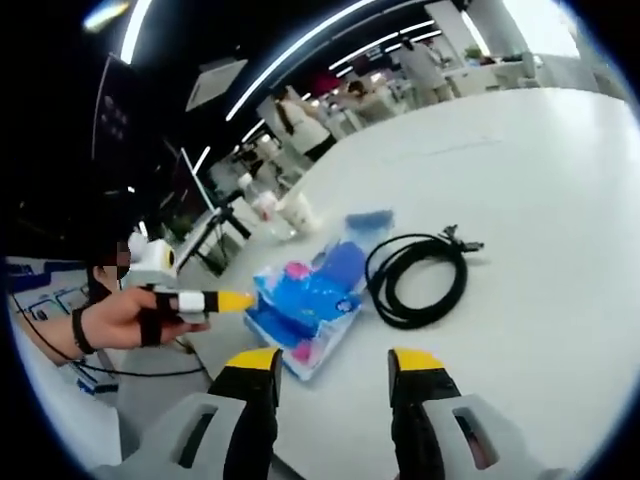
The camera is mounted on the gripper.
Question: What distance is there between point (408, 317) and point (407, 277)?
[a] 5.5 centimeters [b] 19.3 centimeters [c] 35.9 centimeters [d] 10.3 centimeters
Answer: a

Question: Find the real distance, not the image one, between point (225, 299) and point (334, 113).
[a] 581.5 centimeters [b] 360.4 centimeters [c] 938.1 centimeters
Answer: b

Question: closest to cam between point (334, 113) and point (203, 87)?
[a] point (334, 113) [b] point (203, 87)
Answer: b

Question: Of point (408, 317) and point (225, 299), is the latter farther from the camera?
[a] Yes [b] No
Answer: a

